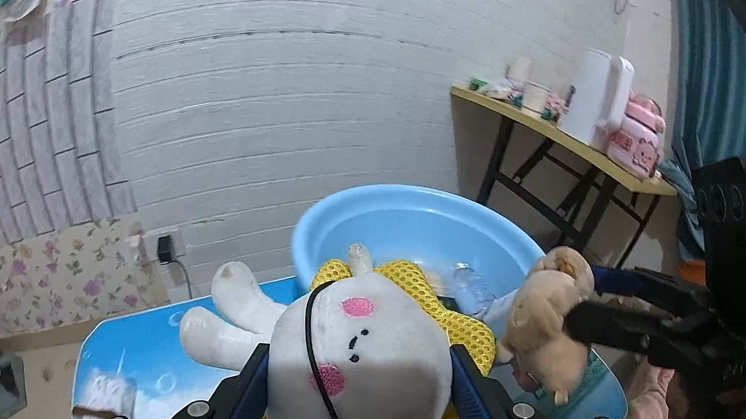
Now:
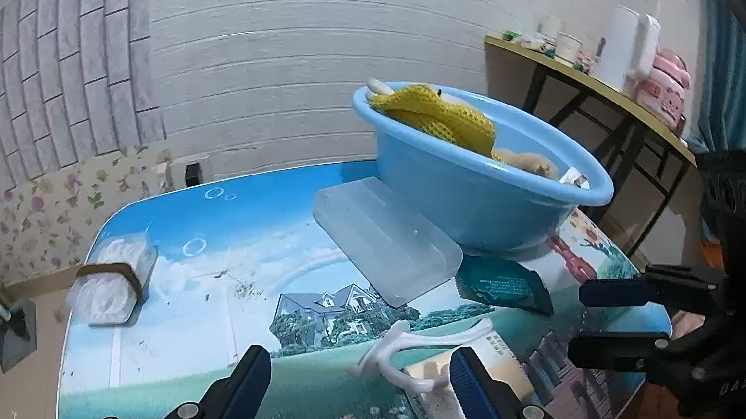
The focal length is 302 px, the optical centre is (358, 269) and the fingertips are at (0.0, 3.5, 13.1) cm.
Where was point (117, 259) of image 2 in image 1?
[102, 399]
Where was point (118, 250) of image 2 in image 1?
[102, 388]
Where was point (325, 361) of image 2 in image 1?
out of view
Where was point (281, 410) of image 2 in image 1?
out of view
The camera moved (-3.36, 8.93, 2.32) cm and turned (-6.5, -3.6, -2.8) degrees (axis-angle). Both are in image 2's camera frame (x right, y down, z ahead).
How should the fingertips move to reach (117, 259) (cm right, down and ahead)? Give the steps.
Same point in image 1: (102, 399)
Lens distortion: too large to triangulate
Estimated depth ≈ 17.4 cm
Right of the camera ≈ -18.1 cm
Down from the camera ≈ -0.8 cm
From the fingertips = (right, down, depth) - fingertips = (-18.1, -0.8, 17.4) - (0.0, 3.5, 13.1) = (-18.1, -4.3, 4.3) cm
Is that point where the fingertips would close? no
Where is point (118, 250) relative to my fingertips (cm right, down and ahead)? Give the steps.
Same point in image 1: (102, 388)
Lens distortion: too large to triangulate
Estimated depth ≈ 18.1 cm
Right of the camera ≈ -18.7 cm
Down from the camera ≈ -1.5 cm
From the fingertips = (right, down, depth) - fingertips = (-18.7, -1.5, 18.1) - (0.0, 3.5, 13.1) = (-18.7, -5.0, 5.0) cm
Is that point where the fingertips would close? no
